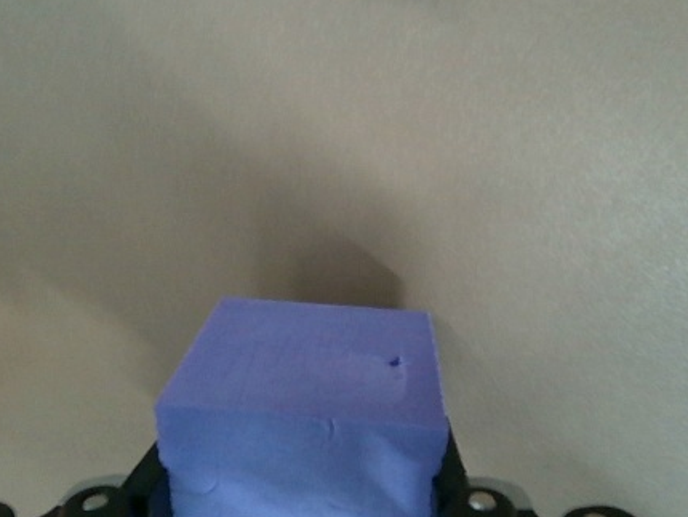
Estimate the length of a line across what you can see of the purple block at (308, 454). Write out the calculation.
Real size ~ 5.6 cm
Edge pixels: (160, 454), (442, 454)
Size in pixels = 442 - 160 = 282 px
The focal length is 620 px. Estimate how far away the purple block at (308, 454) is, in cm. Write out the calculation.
Depth = focal length * real size / size in pixels = 620 * 5.6 / 282 = 12.3 cm
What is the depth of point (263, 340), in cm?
14.5
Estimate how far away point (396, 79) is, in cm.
17.2
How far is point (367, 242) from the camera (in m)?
0.186
